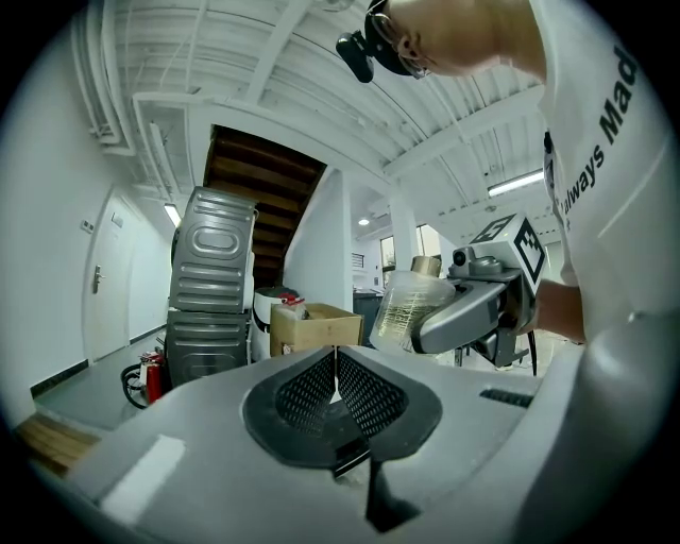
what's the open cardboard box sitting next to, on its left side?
a white and black object with something red on top
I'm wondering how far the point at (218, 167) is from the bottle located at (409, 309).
Straight line: 2.0 meters.
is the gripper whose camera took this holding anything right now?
No, its jaws look empty.
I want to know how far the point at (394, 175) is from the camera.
About 1.8 meters from the camera.
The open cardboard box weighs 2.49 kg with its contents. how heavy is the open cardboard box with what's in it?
It weighs 2.49 kg with its contents.
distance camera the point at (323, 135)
Estimated at 1.3 meters.
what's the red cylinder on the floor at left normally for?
It looks like a fire extinguisher, which is used to put out small fires.
